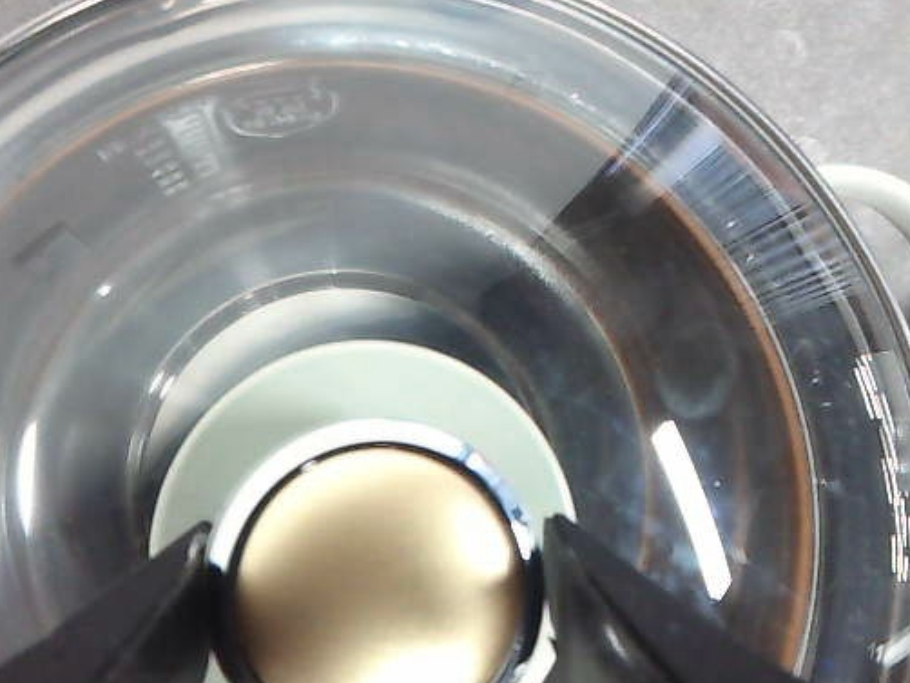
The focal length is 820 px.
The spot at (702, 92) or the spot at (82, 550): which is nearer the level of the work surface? spot at (82, 550)
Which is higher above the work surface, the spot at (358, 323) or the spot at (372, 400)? spot at (372, 400)
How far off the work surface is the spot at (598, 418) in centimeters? 4.2
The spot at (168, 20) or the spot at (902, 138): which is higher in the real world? spot at (168, 20)
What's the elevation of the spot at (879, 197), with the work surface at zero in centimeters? 12.2
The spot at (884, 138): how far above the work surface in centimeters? 0.0
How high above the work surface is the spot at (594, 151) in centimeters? 12.0
